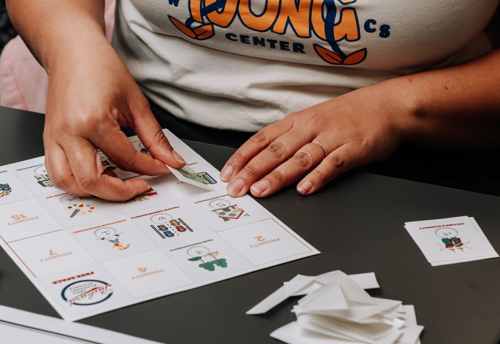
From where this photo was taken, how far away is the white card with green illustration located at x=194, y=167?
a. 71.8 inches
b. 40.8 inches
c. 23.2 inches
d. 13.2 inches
c
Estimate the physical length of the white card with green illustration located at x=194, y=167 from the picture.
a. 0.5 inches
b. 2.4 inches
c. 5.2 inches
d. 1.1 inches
b
